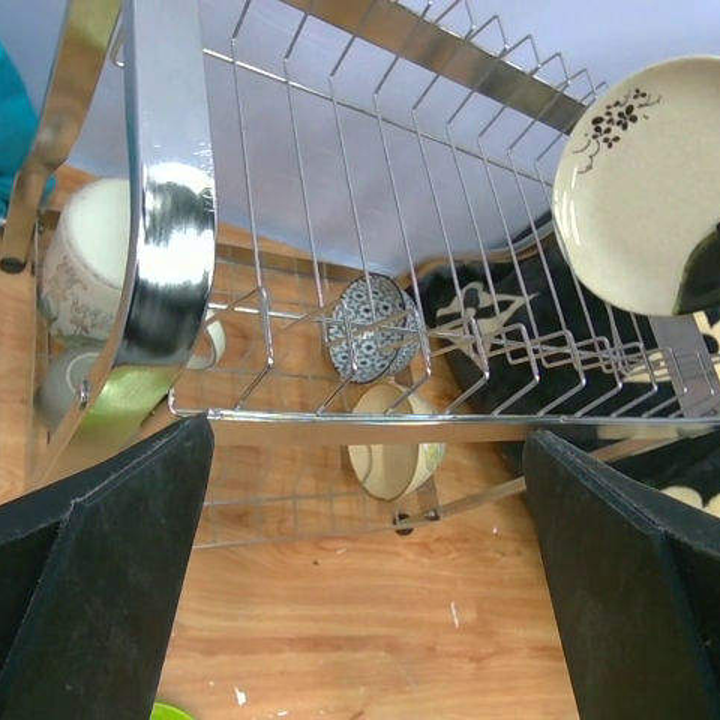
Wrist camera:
- How far to go forward till I'm level with the plate at 696,141? (Unit: centimeters) Number only.
= 25.5
- Can you confirm the plate at 696,141 lies to the right of the end effector?
= Yes.
